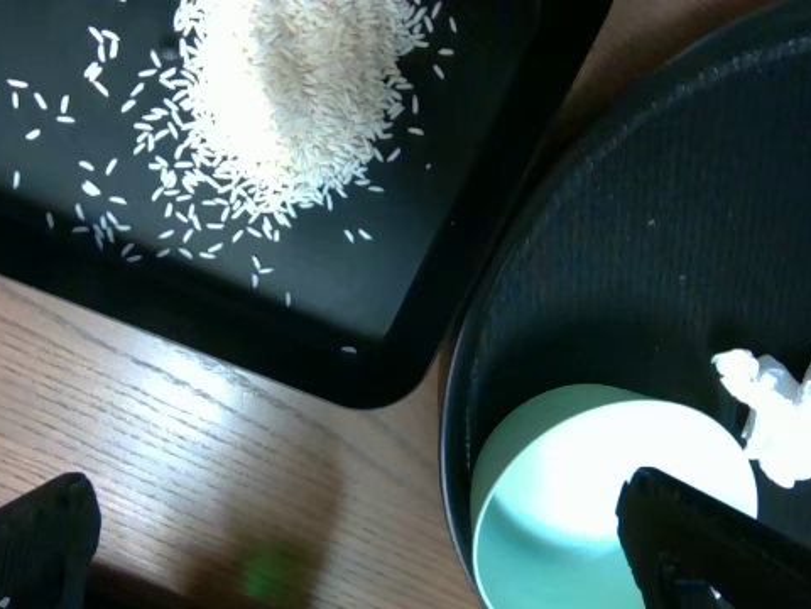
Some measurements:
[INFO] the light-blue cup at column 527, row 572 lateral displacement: 7.9cm right
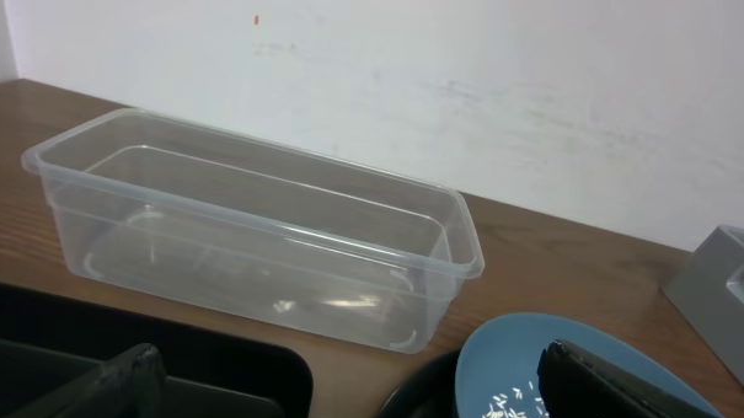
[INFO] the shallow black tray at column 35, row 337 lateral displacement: 19.9cm left
